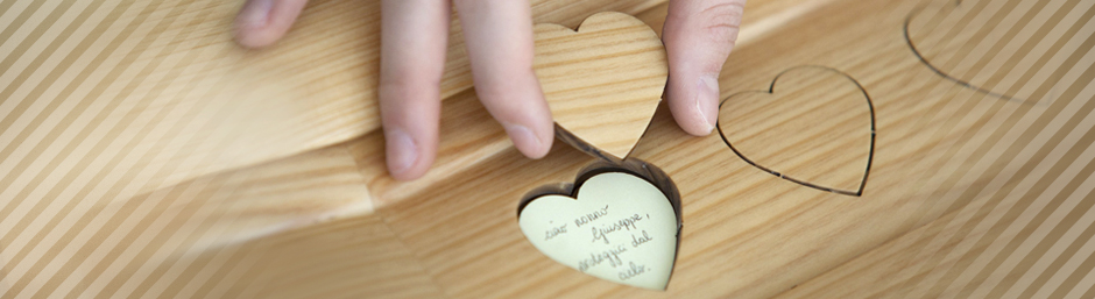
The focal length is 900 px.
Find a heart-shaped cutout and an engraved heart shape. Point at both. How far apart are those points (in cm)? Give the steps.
Heart-shaped cutout: pixel (609, 225), depth ~ 26.4 cm
Engraved heart shape: pixel (805, 129), depth ~ 28.5 cm
Gap across the image ~ 6.9 cm
Depth gap = 28.5 - 26.4 = 2.1 cm
Distance = sqrt(gap across the image**2 + depth gap**2) = sqrt(6.9**2 + 2.1**2) = 7.2 cm
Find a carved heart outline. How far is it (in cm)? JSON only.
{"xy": [799, 180], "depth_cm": 27.1}
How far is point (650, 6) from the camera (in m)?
0.33
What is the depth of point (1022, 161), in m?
0.28
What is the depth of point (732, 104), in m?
0.29
